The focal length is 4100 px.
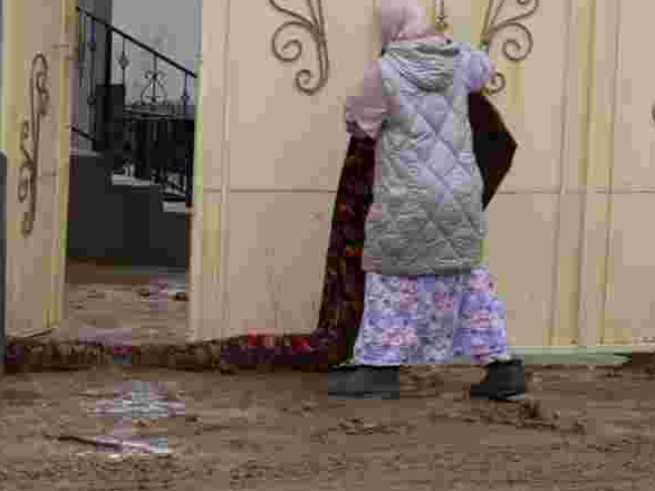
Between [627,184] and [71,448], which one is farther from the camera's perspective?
[627,184]

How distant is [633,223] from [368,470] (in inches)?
187

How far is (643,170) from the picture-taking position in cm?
1852

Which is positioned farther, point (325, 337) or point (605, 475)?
point (325, 337)

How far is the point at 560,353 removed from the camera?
1850cm

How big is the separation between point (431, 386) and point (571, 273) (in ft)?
4.12

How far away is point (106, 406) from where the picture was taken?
53.2ft

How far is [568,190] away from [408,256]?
82.4 inches

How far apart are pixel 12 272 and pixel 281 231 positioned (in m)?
1.18

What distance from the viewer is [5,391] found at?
16664 mm

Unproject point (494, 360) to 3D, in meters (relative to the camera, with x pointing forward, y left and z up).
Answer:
(16.65, -0.68, -0.47)

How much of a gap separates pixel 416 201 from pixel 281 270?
5.51 ft

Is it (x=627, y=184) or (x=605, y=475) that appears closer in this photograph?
(x=605, y=475)

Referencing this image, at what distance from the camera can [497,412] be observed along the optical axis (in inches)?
640

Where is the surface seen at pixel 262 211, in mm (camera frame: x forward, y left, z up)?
(17791, 281, 148)

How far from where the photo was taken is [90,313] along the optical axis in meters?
21.1

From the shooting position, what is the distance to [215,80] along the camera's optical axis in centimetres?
1769

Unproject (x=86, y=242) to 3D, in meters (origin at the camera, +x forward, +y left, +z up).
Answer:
(27.89, 1.64, 0.02)

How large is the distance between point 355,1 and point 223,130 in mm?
829

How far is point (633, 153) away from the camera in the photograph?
1849 centimetres

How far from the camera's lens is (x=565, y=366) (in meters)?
18.6
